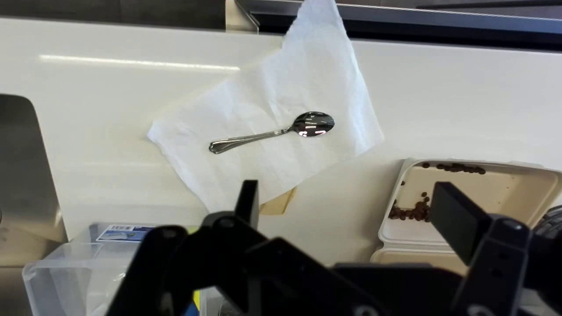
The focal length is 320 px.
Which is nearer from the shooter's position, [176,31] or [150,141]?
[176,31]

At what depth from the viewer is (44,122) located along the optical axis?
40.5cm

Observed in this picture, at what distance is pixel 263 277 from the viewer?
88 millimetres

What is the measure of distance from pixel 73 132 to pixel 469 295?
0.465 meters

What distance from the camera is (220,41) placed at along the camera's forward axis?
0.382 metres

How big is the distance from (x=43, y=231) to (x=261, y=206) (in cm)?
45.7

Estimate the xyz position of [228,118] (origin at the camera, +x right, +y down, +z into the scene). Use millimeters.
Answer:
(-71, -53, 421)

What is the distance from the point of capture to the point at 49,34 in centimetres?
36.6

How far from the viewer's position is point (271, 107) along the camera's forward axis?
0.419 metres

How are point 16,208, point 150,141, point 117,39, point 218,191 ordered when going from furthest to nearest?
1. point 16,208
2. point 218,191
3. point 150,141
4. point 117,39

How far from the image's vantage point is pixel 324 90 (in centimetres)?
41.5

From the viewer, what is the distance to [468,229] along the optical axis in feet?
0.419

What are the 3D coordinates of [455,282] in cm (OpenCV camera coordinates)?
(4.7, 3.4, 8.8)

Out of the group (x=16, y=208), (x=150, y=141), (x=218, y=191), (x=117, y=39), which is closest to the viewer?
(x=117, y=39)

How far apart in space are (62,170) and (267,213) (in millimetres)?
286

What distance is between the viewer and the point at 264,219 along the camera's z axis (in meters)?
0.492

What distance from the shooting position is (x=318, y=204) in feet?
1.605

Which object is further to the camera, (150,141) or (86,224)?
(86,224)

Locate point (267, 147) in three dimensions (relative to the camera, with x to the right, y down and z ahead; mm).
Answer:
(-21, -16, 442)

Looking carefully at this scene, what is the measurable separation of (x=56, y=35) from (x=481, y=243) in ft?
1.470

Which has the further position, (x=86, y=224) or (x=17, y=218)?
(x=17, y=218)

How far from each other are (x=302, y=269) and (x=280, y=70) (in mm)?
345

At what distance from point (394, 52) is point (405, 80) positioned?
4.1cm
